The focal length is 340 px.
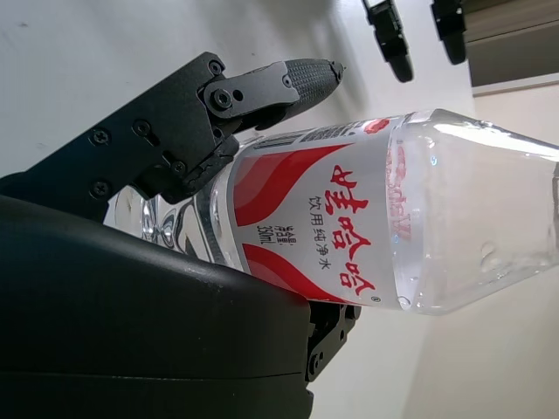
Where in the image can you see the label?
(323, 228)

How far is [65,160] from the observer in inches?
2.62

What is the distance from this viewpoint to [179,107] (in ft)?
0.263

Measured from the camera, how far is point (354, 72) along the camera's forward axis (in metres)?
0.411

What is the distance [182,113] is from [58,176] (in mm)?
29

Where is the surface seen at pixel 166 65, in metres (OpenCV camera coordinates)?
(-0.078, -0.094, 0.220)

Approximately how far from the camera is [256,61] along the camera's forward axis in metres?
0.281

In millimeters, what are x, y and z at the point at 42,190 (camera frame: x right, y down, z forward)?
(-46, -4, 64)

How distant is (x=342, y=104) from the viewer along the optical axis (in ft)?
1.295

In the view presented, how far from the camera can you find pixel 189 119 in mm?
82

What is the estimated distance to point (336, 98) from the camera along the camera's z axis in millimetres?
384

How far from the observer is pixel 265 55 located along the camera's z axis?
0.950ft
